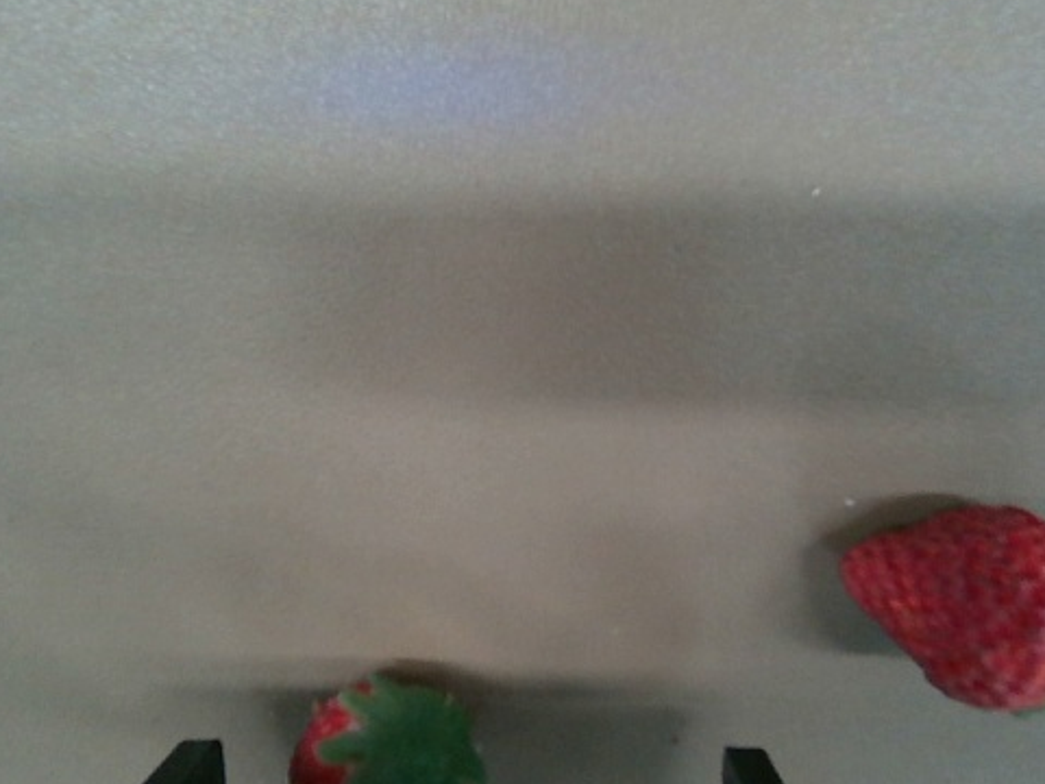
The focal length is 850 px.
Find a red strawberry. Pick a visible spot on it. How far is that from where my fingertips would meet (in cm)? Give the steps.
Where the fingertips would meet: pixel (481, 763), depth ~ 16.4 cm
Red strawberry: pixel (998, 599), depth ~ 12.2 cm
Forward = object depth - fingertip depth = 12.2 - 16.4 = -4.2 cm
Right of the fingertips ~ 7.8 cm
Down from the fingertips ~ -3.9 cm
Straight-line distance = sqrt(forward**2 + right**2 + down**2) = sqrt((-4.2)**2 + 7.8**2 + (-3.9)**2) = 9.7 cm
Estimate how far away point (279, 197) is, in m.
0.125
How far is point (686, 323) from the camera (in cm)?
13.1
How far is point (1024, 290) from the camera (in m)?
0.128
